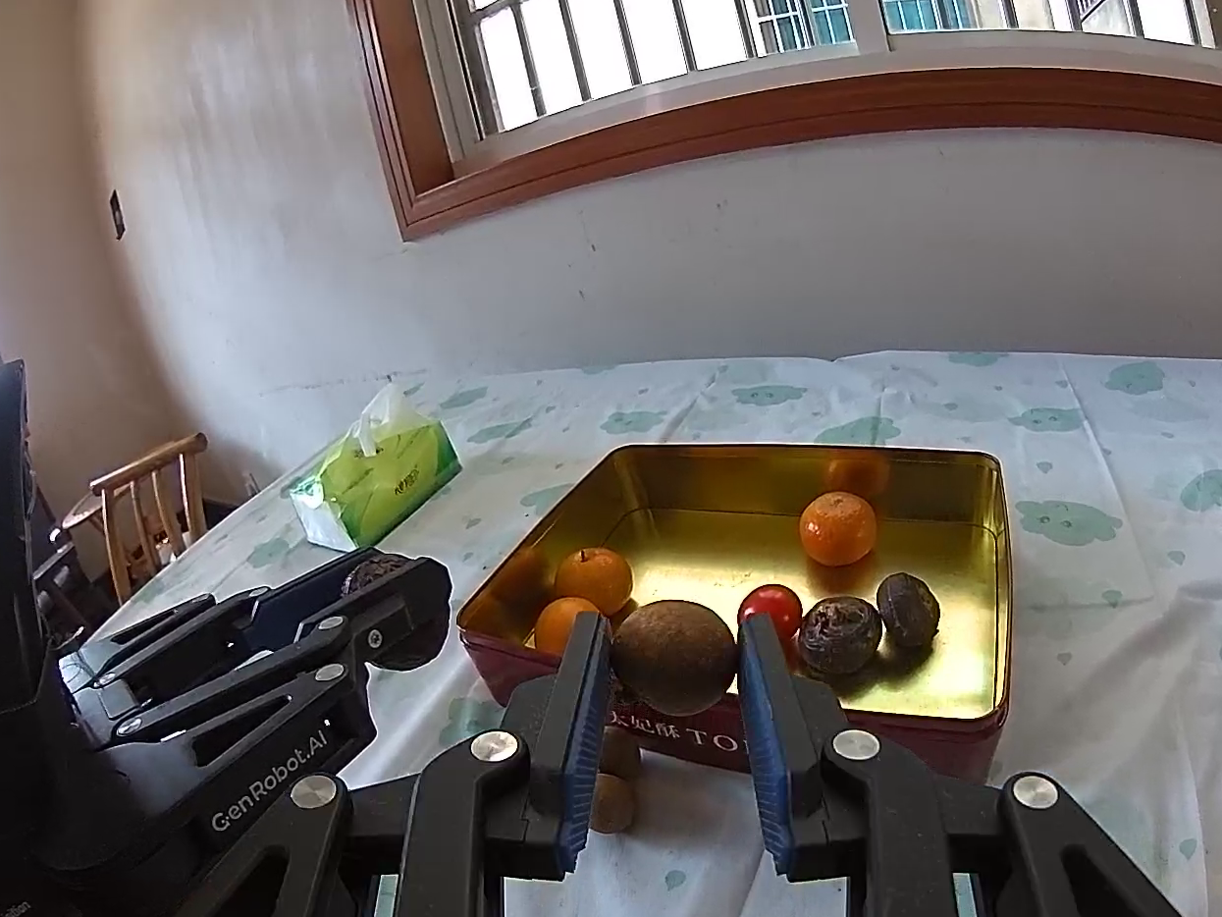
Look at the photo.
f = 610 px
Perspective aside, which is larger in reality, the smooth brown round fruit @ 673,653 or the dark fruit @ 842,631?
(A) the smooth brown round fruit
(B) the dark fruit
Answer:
B
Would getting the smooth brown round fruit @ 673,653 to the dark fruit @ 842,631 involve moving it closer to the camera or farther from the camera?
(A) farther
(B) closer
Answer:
A
